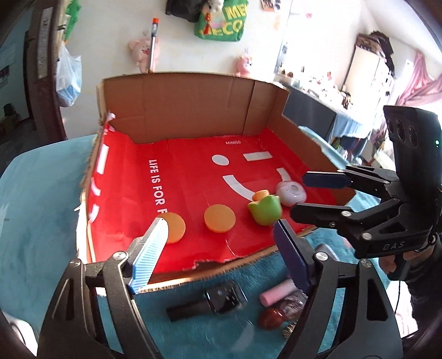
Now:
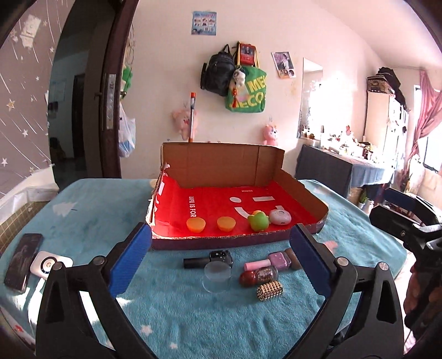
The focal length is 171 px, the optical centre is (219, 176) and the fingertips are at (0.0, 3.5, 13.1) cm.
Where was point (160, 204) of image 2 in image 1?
[102, 195]
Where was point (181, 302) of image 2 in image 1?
out of view
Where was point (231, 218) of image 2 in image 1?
[225, 206]
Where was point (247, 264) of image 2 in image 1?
[266, 296]
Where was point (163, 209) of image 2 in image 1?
[109, 203]
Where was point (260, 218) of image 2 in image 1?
[271, 206]
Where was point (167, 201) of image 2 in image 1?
[115, 181]
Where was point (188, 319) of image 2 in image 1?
out of view
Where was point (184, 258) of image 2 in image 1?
[168, 305]
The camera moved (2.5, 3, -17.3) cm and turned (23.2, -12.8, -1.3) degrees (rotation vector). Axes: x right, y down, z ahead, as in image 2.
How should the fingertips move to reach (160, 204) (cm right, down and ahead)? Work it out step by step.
Same point in image 1: (102, 195)
Lens distortion: large, but it mostly cancels out here
Corrected for the turn = (102, 195) rotated by (-23.2, 12.8, 1.3) degrees = (140, 263)
Disparity in y = 263 - 204 = 59 px
Pixels from centre = 263 - 176 = 87 px
Depth = (focal length × move down - pixels from centre × move ahead) / disparity = (171 × 3 - 87 × (-17.3)) / 59 = (513 - (-1505.1)) / 59 = 2018.1 / 59 = 34.2 cm
Right of the camera ≈ -12.5 cm
Down from the camera ≈ 5.9 cm
Offset = (right, down, depth) - fingertips = (-12.5, 5.9, 34.2) - (0.0, 3.5, 13.1) = (-12.5, 2.4, 21.1) cm
Would closing now pinch that exact spot? no
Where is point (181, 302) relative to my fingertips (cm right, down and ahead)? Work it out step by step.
Same point in image 1: out of view, so can't triangulate
Depth ≈ 17.6 cm
Right of the camera ≈ -4.9 cm
Down from the camera ≈ 16.7 cm
Offset = (right, down, depth) - fingertips = (-4.9, 16.7, 17.6) - (0.0, 3.5, 13.1) = (-4.9, 13.2, 4.5) cm
Would closing now pinch that exact spot? no
